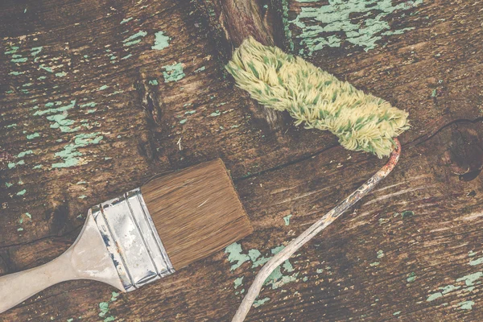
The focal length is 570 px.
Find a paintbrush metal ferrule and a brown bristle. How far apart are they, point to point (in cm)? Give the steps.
Paintbrush metal ferrule: pixel (132, 240), depth ≈ 38.9 cm
Brown bristle: pixel (196, 212), depth ≈ 39.3 cm
Difference across the image ≈ 4.7 cm
Depth difference = 39.3 - 38.9 = 0.4 cm
Straight-line distance = √(difference across the image² + depth difference²) = √(4.7² + 0.4²) = 4.7 cm
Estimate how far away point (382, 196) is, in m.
0.420
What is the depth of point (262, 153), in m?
0.416
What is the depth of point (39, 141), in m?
0.413
